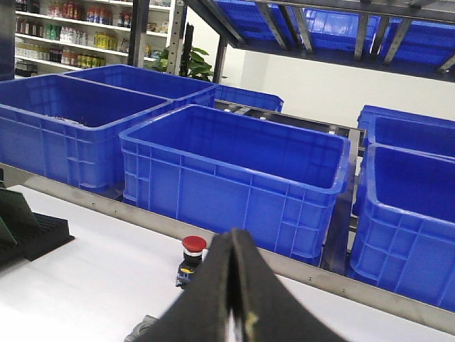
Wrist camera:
how wide would u say the small blue bin near (x=215, y=170) is
16 inches
